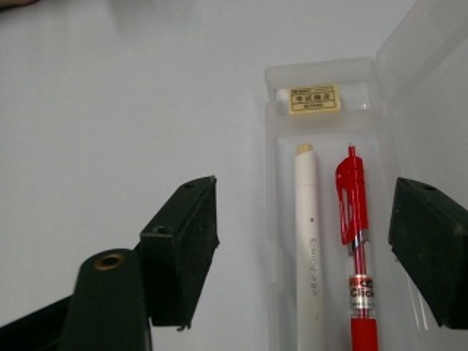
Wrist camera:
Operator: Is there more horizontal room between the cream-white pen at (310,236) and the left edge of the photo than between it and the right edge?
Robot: Yes.
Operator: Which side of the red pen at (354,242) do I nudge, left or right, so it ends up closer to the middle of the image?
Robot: Right.
